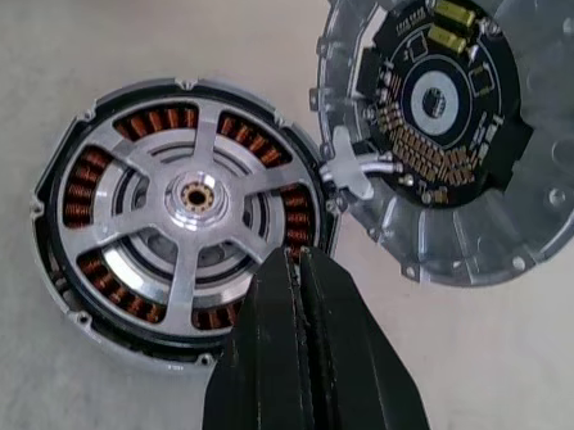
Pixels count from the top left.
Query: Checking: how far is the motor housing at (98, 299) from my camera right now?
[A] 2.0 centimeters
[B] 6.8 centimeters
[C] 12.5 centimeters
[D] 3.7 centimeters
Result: C
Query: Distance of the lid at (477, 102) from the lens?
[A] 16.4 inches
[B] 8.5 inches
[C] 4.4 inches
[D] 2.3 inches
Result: C
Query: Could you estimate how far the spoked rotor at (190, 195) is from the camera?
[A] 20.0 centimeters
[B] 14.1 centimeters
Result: B
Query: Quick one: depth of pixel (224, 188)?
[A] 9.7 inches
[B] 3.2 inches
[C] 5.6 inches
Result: C
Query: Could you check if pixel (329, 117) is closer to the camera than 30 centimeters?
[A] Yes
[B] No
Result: A
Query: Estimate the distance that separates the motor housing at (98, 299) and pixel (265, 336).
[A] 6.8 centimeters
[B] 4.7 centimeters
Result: A
